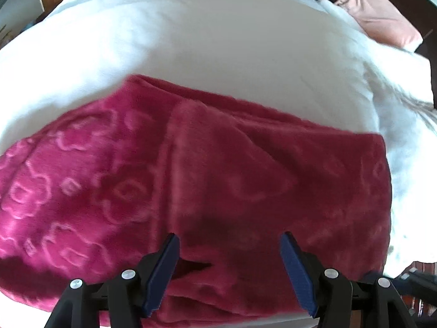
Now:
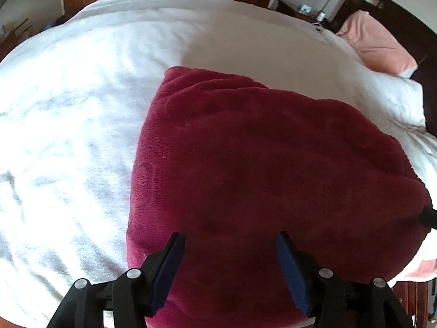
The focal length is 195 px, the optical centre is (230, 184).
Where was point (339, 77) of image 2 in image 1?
[350, 55]
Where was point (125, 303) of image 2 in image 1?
on the gripper
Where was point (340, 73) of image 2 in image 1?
[351, 50]
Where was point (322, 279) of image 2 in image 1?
on the gripper
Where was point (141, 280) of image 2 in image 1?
on the gripper
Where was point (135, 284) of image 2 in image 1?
on the gripper
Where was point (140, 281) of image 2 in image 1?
on the gripper
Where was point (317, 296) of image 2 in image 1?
on the gripper
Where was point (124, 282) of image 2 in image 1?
on the gripper
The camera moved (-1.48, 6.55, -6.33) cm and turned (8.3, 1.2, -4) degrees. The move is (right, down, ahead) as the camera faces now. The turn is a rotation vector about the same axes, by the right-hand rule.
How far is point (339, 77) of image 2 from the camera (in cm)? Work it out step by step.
Match in image 1: (350, 55)
Lens distortion: too large to triangulate
Depth ≈ 40.4 cm
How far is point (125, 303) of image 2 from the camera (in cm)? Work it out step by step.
Match in image 1: it moves with the camera, so can't triangulate
Depth ≈ 5.4 cm
